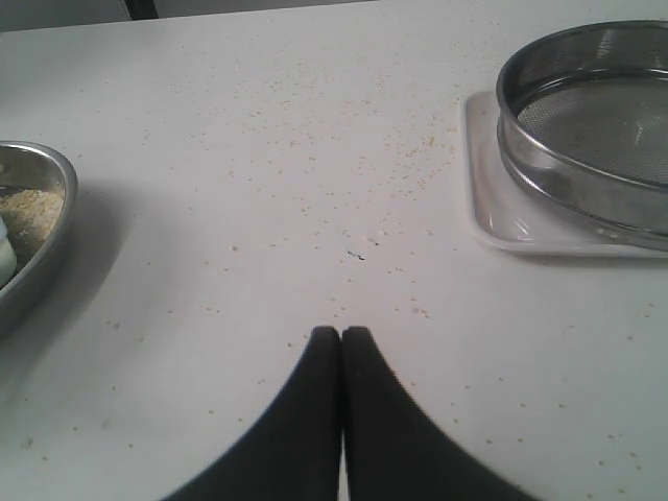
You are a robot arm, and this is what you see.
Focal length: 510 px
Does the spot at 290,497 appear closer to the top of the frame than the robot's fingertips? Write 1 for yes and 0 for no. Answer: 0.
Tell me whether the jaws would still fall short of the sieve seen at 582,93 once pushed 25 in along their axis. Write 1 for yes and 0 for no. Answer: 0
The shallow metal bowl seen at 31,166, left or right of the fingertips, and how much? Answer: Around 9.0 in left.
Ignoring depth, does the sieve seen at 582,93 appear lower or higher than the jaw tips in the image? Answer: The sieve seen at 582,93 is higher in the image.
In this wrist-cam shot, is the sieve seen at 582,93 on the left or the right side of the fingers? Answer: right
